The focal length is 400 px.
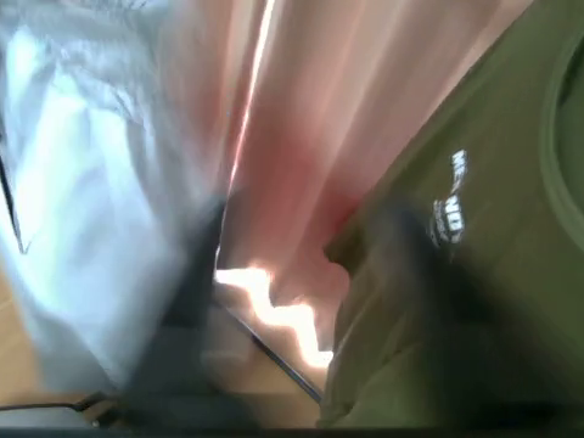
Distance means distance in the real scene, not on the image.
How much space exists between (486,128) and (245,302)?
2.821ft

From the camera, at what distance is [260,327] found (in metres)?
1.084

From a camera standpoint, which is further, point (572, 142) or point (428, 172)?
point (428, 172)

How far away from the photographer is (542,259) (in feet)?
0.886

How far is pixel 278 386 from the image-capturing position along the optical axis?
1019 mm

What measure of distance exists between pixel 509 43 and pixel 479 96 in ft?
0.176

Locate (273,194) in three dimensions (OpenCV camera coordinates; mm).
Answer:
(-40, -53, 836)

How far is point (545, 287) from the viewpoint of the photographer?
260 millimetres

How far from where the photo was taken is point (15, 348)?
3.040 feet

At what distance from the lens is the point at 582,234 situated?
0.236 meters

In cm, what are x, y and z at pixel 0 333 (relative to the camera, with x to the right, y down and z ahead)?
(-70.6, 27.9, 93.7)

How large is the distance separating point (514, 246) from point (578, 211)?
0.058m

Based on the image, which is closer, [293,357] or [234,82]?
[234,82]

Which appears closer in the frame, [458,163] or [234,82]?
[458,163]

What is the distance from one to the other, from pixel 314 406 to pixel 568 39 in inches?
38.11

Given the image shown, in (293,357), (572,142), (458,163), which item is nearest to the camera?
(572,142)

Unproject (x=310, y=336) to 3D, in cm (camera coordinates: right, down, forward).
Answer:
(5.2, 32.5, 110.3)

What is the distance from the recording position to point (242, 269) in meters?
1.116

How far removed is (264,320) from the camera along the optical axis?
1.096 meters

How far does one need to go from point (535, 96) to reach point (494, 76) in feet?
0.249

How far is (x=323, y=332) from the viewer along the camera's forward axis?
110.4 centimetres

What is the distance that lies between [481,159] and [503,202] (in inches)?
2.40

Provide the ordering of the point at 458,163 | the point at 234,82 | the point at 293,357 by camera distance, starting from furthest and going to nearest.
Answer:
the point at 293,357 > the point at 234,82 > the point at 458,163
